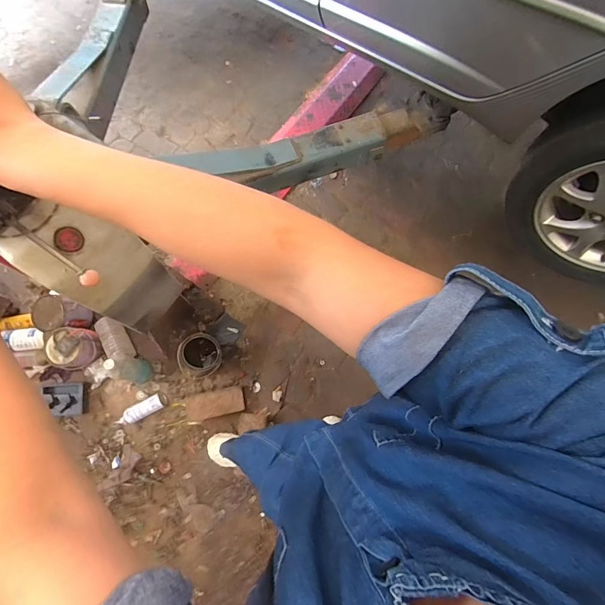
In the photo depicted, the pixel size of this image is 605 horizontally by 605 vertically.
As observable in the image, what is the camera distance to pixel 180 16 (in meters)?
2.132

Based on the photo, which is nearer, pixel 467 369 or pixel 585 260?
pixel 467 369

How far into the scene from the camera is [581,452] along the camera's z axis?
17.4 centimetres

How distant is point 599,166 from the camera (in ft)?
2.518

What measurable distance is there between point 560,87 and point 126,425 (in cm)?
172.1

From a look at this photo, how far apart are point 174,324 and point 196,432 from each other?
46.4 centimetres

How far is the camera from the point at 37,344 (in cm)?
144.7

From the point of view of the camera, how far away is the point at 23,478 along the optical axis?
23.0 cm

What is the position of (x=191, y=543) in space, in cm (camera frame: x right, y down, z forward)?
(-43.1, 93.7, 134.4)

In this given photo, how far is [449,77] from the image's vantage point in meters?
0.844

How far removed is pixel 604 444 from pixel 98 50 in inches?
55.33

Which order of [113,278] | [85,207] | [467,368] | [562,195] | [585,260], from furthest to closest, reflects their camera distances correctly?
1. [585,260]
2. [562,195]
3. [113,278]
4. [85,207]
5. [467,368]

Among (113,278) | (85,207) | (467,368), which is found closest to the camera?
(467,368)

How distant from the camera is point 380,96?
6.170ft

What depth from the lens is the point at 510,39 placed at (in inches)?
31.06

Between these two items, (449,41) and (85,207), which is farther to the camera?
(449,41)

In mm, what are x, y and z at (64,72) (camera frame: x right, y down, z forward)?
(-692, -667, 1005)

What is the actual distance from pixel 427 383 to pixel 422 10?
1180 mm

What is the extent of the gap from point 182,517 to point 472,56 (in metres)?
1.802

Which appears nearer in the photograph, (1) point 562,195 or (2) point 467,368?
(2) point 467,368

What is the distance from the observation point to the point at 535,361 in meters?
0.192

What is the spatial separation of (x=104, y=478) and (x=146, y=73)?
2.145 meters

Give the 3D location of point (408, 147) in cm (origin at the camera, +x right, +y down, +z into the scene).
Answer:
(55.9, -81.5, 182.4)
